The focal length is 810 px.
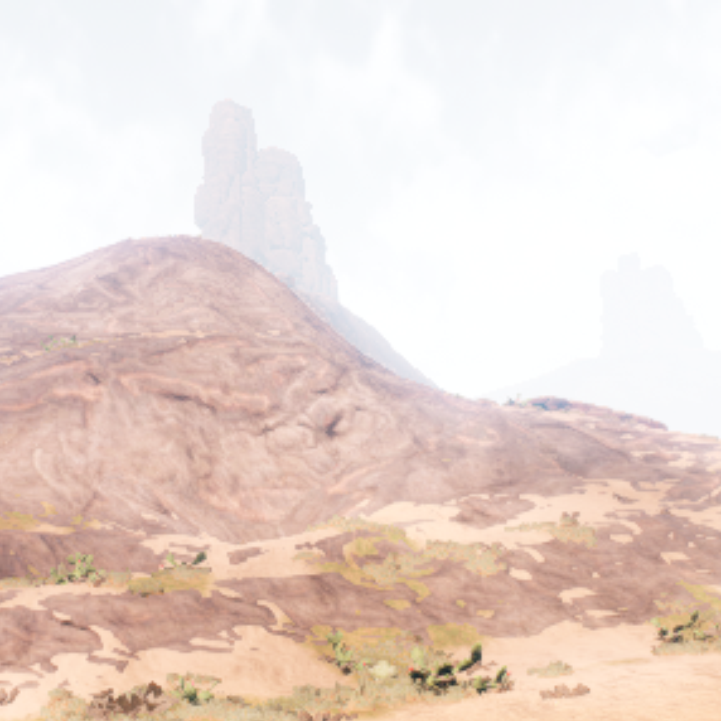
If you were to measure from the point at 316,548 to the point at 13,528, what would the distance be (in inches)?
259

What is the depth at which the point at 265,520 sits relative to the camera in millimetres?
22530

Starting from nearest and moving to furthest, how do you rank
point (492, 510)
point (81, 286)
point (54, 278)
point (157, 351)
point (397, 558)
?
point (397, 558), point (492, 510), point (157, 351), point (81, 286), point (54, 278)

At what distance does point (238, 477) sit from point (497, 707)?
1449 centimetres

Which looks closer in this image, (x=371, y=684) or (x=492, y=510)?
(x=371, y=684)

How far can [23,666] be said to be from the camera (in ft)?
39.8

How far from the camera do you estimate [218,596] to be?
14.8 meters

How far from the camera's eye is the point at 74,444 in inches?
840

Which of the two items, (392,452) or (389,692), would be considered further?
(392,452)

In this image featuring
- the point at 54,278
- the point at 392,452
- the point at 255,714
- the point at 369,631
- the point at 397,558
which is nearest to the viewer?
the point at 255,714

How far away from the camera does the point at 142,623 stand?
537 inches

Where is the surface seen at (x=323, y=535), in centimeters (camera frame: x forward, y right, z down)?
(1817, -89, 386)

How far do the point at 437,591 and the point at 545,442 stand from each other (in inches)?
421

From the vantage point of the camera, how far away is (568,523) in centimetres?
1918

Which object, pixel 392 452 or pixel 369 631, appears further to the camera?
pixel 392 452

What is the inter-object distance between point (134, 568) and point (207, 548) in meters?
1.67

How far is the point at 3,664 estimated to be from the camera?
12.1 m

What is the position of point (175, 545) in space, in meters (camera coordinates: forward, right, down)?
(17.82, -4.14, 4.07)

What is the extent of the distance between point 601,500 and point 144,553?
38.1 feet

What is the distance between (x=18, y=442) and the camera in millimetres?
21074

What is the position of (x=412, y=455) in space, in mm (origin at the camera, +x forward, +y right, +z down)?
(24706, 1448, 2821)

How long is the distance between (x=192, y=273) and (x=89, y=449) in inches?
912

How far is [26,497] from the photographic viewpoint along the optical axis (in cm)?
1892
